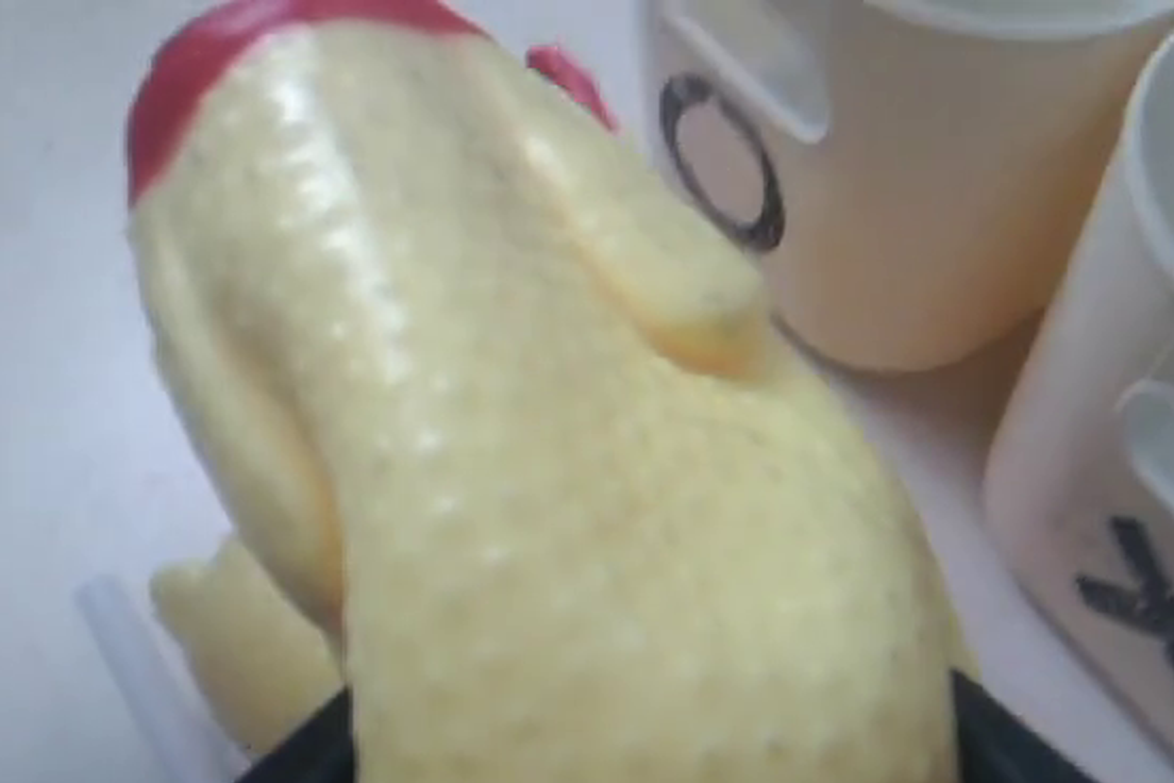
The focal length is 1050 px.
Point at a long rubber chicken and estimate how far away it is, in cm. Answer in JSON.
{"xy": [619, 584], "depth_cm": 8.6}
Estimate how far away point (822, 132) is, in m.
0.268
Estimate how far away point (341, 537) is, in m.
0.096
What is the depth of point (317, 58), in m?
0.106
